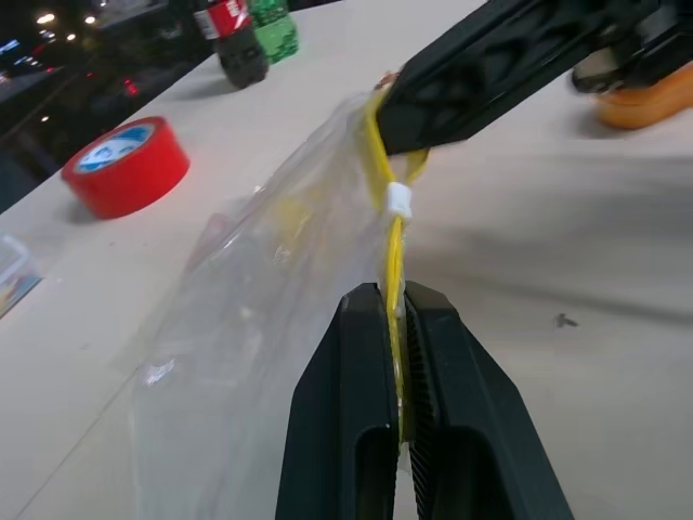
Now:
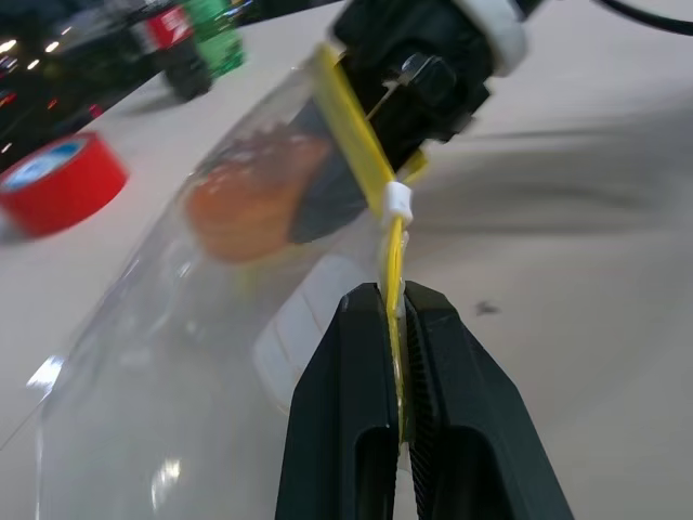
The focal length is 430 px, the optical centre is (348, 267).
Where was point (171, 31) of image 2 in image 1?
[234, 18]
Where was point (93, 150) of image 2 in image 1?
[161, 137]
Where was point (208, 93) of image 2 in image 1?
[263, 81]
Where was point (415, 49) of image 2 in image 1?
moved
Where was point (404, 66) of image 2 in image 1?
moved
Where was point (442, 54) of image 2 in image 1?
moved
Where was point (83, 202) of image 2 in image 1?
[150, 187]
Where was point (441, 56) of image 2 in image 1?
moved
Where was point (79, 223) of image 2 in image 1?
[145, 207]
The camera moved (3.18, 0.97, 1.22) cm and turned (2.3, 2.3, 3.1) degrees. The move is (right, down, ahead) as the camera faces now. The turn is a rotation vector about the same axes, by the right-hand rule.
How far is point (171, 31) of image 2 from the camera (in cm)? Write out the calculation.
Match in image 1: (234, 18)
Lens distortion: small
Without the rotation = (234, 18) rotated by (-2.3, -2.3, -3.1) degrees = (205, 45)
Shift in x = 205 - 171 = 34 px
Pixels from centre = 205 - 348 = -143 px
Depth = (focal length * move right - pixels from centre * move ahead) / shift = (430 * 3.18 - (-143) * 1.22) / 34 = (1367.4 - (-174.46)) / 34 = 1541.86 / 34 = 45.3 cm
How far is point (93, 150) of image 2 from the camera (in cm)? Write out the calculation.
Match in image 1: (161, 137)
Lens distortion: small
Without the rotation = (161, 137) rotated by (-2.3, -2.3, -3.1) degrees = (136, 164)
Shift in x = 136 - 93 = 43 px
Pixels from centre = 136 - 348 = -212 px
Depth = (focal length * move right - pixels from centre * move ahead) / shift = (430 * 3.18 - (-212) * 1.22) / 43 = (1367.4 - (-258.64)) / 43 = 1626.04 / 43 = 37.8 cm
